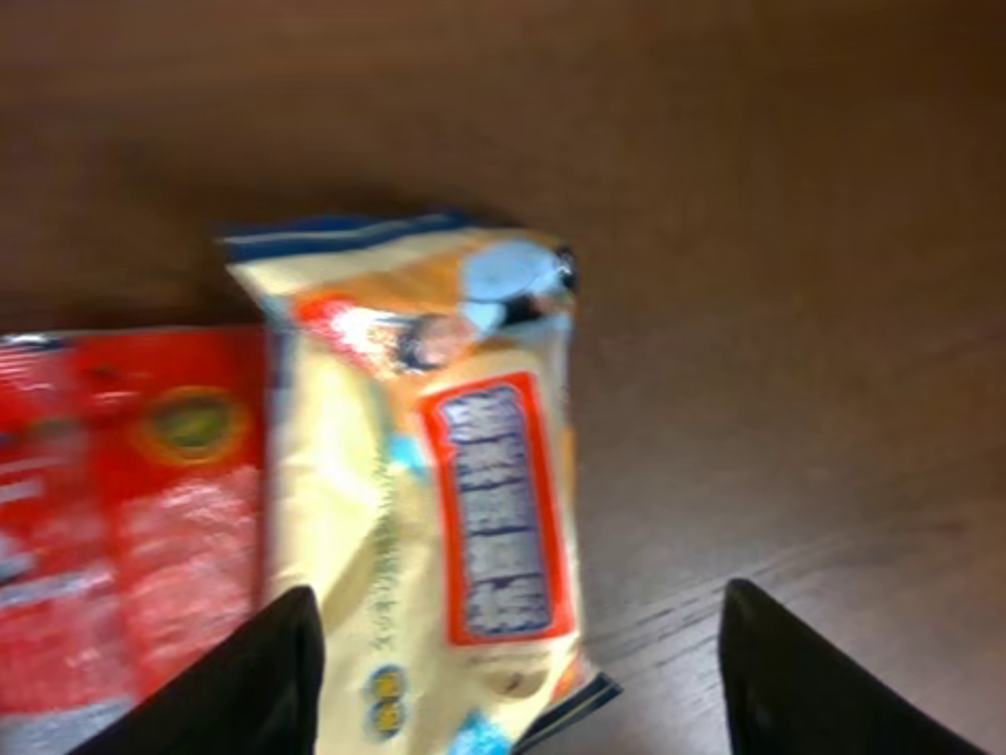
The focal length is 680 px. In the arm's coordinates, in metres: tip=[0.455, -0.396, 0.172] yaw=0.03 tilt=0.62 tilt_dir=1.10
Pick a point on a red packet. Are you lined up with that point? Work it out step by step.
Red packet: pixel (172, 380)
Where the gripper would land if it went straight down: (386, 509)
Gap right in the image: about -0.067 m
Gap up in the image: about 0.041 m
Image right, in the arm's axes = (cos(yaw), sin(yaw)) = (cos(0.03), sin(0.03)) = (1.000, 0.030)
Image up, in the arm's axes = (-sin(yaw), cos(yaw)) = (-0.030, 1.000)
Move = gap right * image right + gap up * image up = -0.067 * (1.000, 0.030) + 0.041 * (-0.030, 1.000) = (-0.068, 0.039) m
Target = tip + move = (0.455, -0.396) + (-0.068, 0.039) = (0.387, -0.357) m
Length of the move = sqrt((-0.068)^2 + 0.039^2) = 0.078 m
Lined up (within 0.02 m)? 0.078 >= 0.02, so no
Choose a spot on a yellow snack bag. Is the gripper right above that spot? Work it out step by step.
Yellow snack bag: pixel (420, 305)
Where the gripper would land if it went straight down: (386, 509)
Gap right in the image: about 0.005 m
Gap up in the image: about 0.065 m
Image right, in the arm's axes = (cos(yaw), sin(yaw)) = (cos(0.03), sin(0.03)) = (1.000, 0.030)
Image up, in the arm's axes = (-sin(yaw), cos(yaw)) = (-0.030, 1.000)
Move = gap right * image right + gap up * image up = 0.005 * (1.000, 0.030) + 0.065 * (-0.030, 1.000) = (0.003, 0.065) m
Target = tip + move = (0.455, -0.396) + (0.003, 0.065) = (0.458, -0.331) m
Length of the move = sqrt(0.003^2 + 0.065^2) = 0.065 m
Lined up (within 0.02 m)? 0.065 >= 0.02, so no
